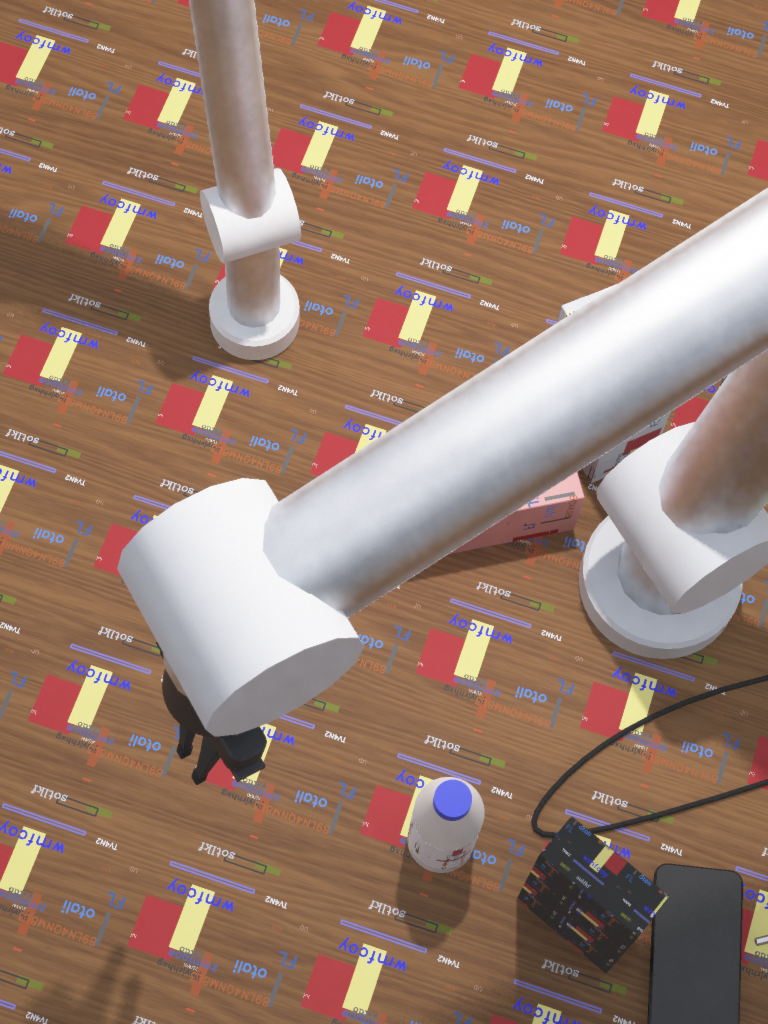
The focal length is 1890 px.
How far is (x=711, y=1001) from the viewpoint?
154.9 cm

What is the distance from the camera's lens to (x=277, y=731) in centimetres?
163.2

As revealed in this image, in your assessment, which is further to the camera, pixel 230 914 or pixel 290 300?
pixel 290 300

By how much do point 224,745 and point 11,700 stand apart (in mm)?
429

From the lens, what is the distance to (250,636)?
1.096m

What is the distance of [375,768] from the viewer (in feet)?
5.325

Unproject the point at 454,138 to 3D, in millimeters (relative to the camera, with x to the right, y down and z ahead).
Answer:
(70, -372, 1882)

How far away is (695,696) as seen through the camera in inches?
65.22

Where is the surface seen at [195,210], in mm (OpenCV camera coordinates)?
(-183, -293, 1836)

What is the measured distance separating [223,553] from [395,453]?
0.118m

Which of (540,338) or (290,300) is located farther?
(290,300)

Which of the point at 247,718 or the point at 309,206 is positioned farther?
the point at 309,206

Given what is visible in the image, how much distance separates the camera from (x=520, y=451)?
1.114 m

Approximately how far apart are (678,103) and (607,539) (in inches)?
19.86

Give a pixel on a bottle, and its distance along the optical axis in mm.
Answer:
[445,824], 1488 mm

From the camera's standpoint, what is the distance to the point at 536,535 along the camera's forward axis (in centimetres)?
171.1

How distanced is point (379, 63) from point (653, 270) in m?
0.859

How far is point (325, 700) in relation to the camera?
1.645 m
